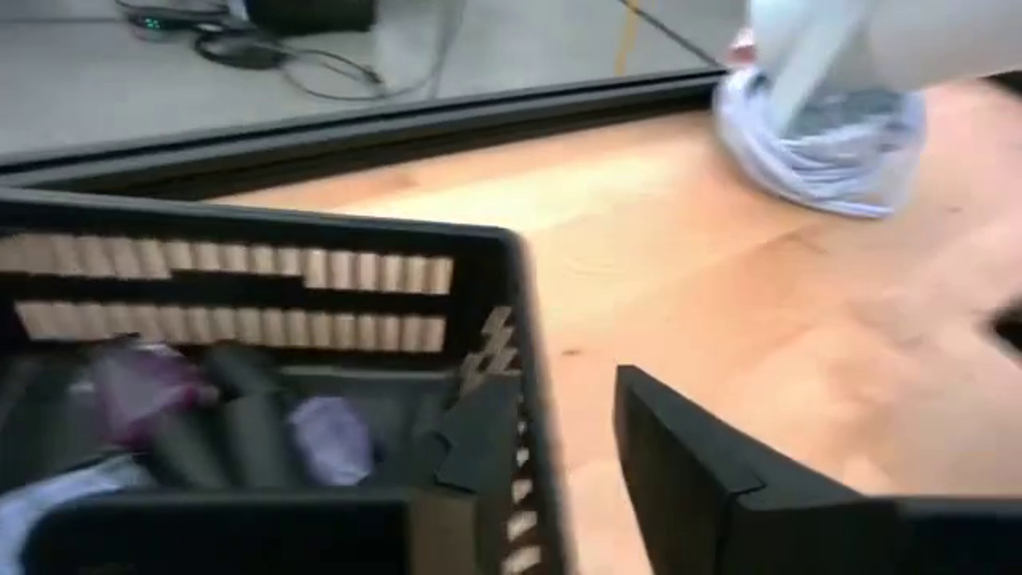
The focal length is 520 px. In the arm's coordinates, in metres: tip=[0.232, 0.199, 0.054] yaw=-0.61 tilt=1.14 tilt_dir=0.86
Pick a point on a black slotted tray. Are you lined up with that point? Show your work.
Black slotted tray: at (273, 240)
Spot straight below the gripper: (553, 403)
Gap right in the image: about -0.073 m
Gap up in the image: about 0.042 m
Image right, in the arm's axes = (cos(yaw), sin(yaw)) = (cos(-0.61), sin(-0.61)) = (0.820, -0.573)
Image up, in the arm's axes = (-sin(yaw), cos(yaw)) = (0.573, 0.820)
Move = gap right * image right + gap up * image up = -0.073 * (0.820, -0.573) + 0.042 * (0.573, 0.820) = (-0.036, 0.076) m
Goal = tip + move = (0.232, 0.199) + (-0.036, 0.076) = (0.196, 0.275) m
Distance to move = sqrt((-0.036)^2 + 0.076^2) = 0.084 m
Lined up (within 0.02 m)? 0.084 >= 0.02, so no
